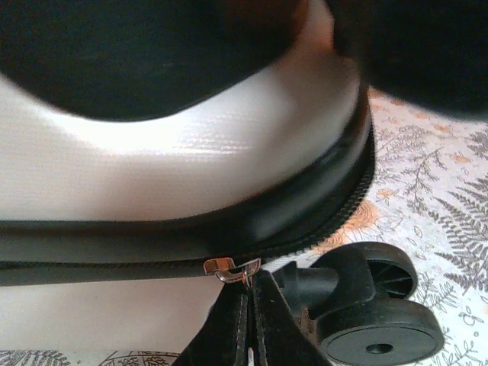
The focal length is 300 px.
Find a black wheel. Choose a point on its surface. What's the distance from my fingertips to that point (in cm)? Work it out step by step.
Where the fingertips would meet: at (249, 284), depth ≈ 9.6 cm
Black wheel: at (382, 332), depth ≈ 12.7 cm
Forward = object depth - fingertip depth = 12.7 - 9.6 = 3.1 cm
Right of the fingertips ≈ 5.8 cm
Down from the fingertips ≈ 3.2 cm
Straight-line distance = √(forward² + right² + down²) = √(3.1² + 5.8² + 3.2²) = 7.3 cm
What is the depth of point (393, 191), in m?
0.281
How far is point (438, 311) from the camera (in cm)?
19.3
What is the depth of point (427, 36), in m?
0.045
